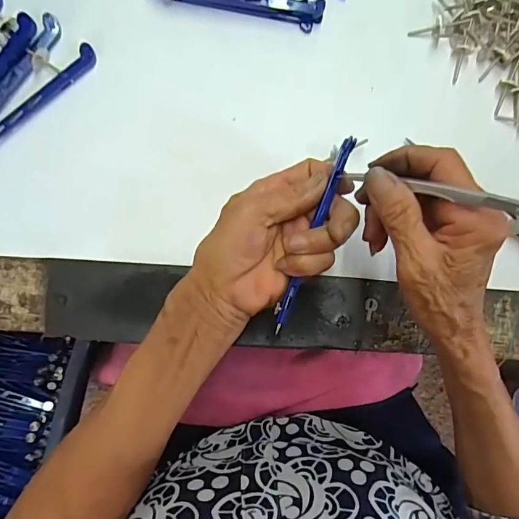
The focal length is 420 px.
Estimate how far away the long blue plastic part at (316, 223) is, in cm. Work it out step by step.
Opposite edges: (352, 136), (275, 330)
Real span ≈ 12.9 cm
Span in the image = √((352 − 275)² + (330 − 136)²) = 209 px
Depth = focal length × real span / span in the image = 420 × 12.9 / 209 = 25.9 cm
